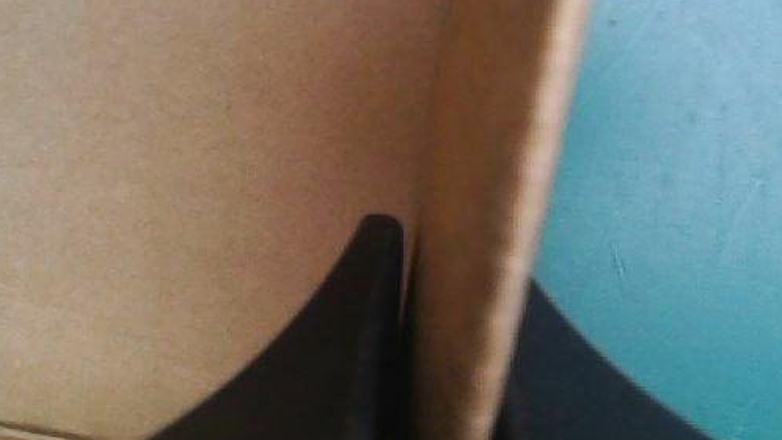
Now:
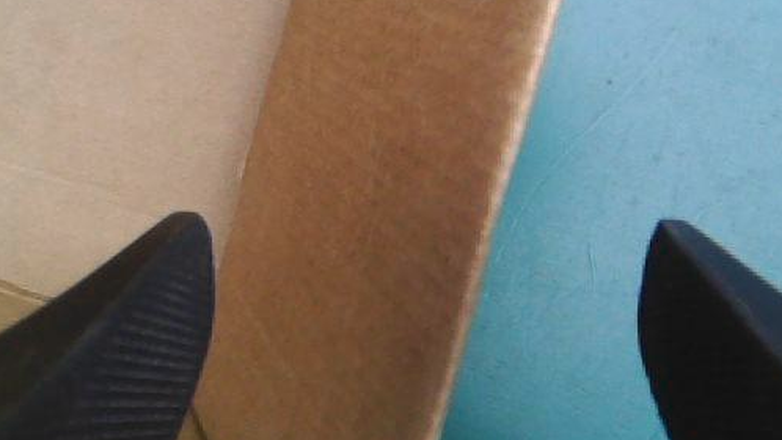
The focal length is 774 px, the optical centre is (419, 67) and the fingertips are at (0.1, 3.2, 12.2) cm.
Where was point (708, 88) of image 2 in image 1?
[753, 11]
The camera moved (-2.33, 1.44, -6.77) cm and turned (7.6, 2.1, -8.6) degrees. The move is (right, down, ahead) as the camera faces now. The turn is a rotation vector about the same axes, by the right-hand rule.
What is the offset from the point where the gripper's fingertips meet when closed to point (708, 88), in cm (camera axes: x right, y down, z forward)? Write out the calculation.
In image 1: (753, 11)
Lens distortion: small
Without the rotation = (753, 11) rotated by (-7.6, -2.1, 8.6) degrees = (718, 161)
Disparity in y = 161 − 88 = 73 px
Pixels from centre = 161 − 67 = 94 px
Depth = (focal length × move down − pixels from centre × move ahead) ÷ disparity = (774 × 1.44 − 94 × (-6.77)) ÷ 73 = (1114.56 − (-636.38)) ÷ 73 = 1750.94 ÷ 73 = 24.0 cm
Right of the camera = (x − centre x) × depth ÷ focal length = (708 − 419) × 24.0 ÷ 774 = 9.0 cm
Down from the camera = (y − centre y) × depth ÷ focal length = (88 − 67) × 24.0 ÷ 774 = 0.7 cm
Offset = (right, down, depth) − fingertips = (9.0, 0.7, 24.0) − (0.1, 3.2, 12.2) = (8.9, -2.5, 11.8) cm
Between the fingers? no
